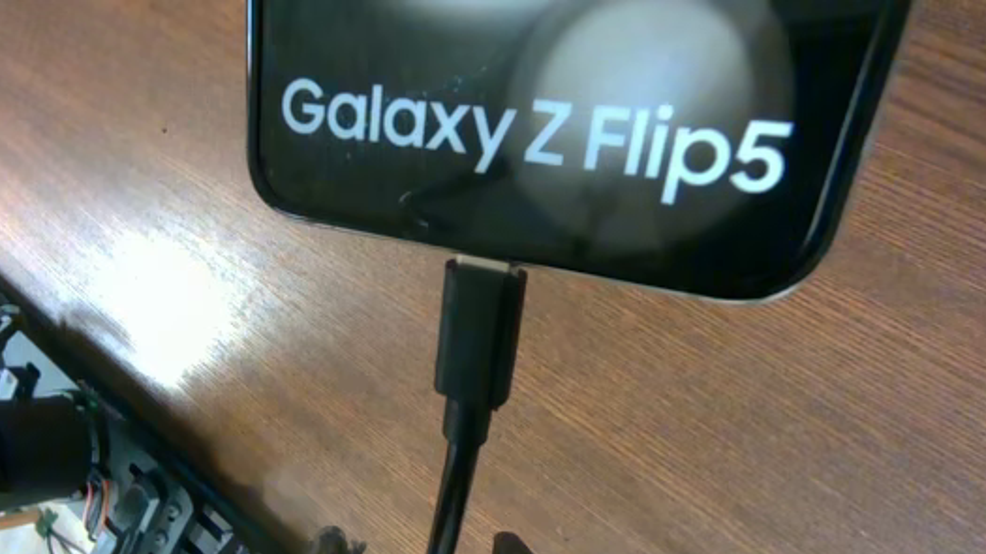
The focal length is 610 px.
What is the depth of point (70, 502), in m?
0.371
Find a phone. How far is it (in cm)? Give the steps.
Position in the image: (618, 139)
Endpoints: (248, 150), (862, 150)
Apparent span = 862 - 248 = 614 px
Physical span ~ 6.8 cm
Distance from the camera = focal length * physical span / apparent span = 610 * 6.8 / 614 = 6.8 cm
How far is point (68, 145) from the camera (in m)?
0.430
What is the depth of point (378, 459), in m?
0.330
